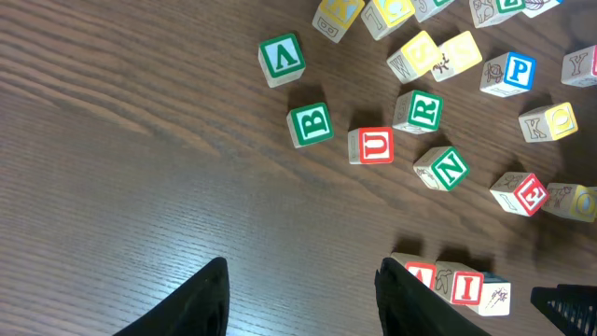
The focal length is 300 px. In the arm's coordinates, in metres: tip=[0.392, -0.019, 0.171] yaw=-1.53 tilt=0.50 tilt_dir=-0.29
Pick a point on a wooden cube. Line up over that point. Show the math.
Wooden cube: at (417, 56)
Going straight down, the gripper lands at: (264, 209)
Gap right in the picture ≈ 0.127 m
Gap up in the picture ≈ 0.134 m
Picture right, in the arm's axes = (cos(yaw), sin(yaw)) = (cos(-1.53), sin(-1.53)) = (0.041, -0.999)
Picture up, in the arm's axes = (-sin(yaw), cos(yaw)) = (0.999, 0.041)
Move = gap right × picture right + gap up × picture up = 0.127 × (0.041, -0.999) + 0.134 × (0.999, 0.041) = (0.139, -0.121) m
Target = tip + move = (0.392, -0.019) + (0.139, -0.121) = (0.531, -0.140) m
Length of the move = √(0.139² + (-0.121)²) = 0.184 m
Lined up to begin with (within 0.02 m)? 0.184 ≥ 0.02, so no
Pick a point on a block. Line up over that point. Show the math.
Block: at (442, 169)
Going straight down, the gripper lands at: (264, 209)
Gap right in the picture ≈ 0.153 m
Gap up in the picture ≈ 0.037 m
Picture right, in the arm's axes = (cos(yaw), sin(yaw)) = (cos(-1.53), sin(-1.53)) = (0.041, -0.999)
Picture up, in the arm's axes = (-sin(yaw), cos(yaw)) = (0.999, 0.041)
Move = gap right × picture right + gap up × picture up = 0.153 × (0.041, -0.999) + 0.037 × (0.999, 0.041) = (0.043, -0.151) m
Target = tip + move = (0.392, -0.019) + (0.043, -0.151) = (0.435, -0.170) m
Length of the move = √(0.043² + (-0.151)²) = 0.157 m
Lined up to begin with (within 0.02 m)? 0.157 ≥ 0.02, so no
